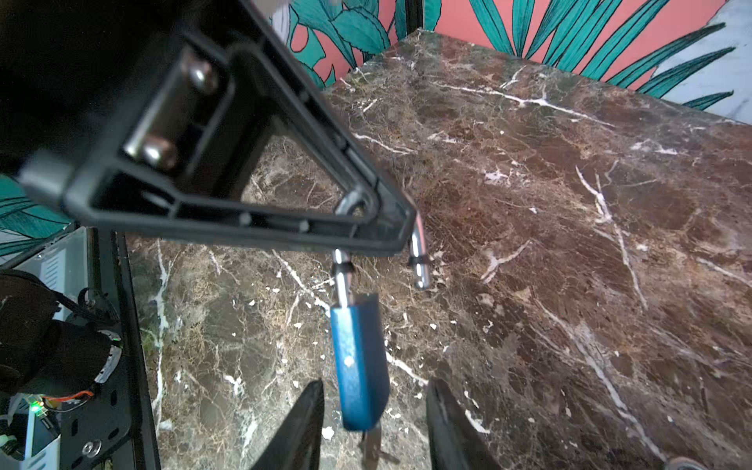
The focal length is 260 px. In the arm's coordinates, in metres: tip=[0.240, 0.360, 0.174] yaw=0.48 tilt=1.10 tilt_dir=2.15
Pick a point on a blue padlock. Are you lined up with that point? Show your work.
Blue padlock: at (357, 357)
Going straight down, the gripper lands at: (369, 394)
Gap right in the image ≈ 0.001 m
Gap up in the image ≈ 0.005 m
Image right, in the arm's axes = (cos(yaw), sin(yaw)) = (cos(0.48), sin(0.48)) = (0.887, 0.462)
Image up, in the arm's axes = (-sin(yaw), cos(yaw)) = (-0.462, 0.887)
Move = gap right × image right + gap up × image up = 0.001 × (0.887, 0.462) + 0.005 × (-0.462, 0.887) = (-0.001, 0.005) m
Goal = tip + move = (0.240, 0.360) + (-0.001, 0.005) = (0.239, 0.365) m
Distance to move = √((-0.001)² + 0.005²) = 0.005 m
Lined up (within 0.02 m)? 0.005 < 0.02, so yes
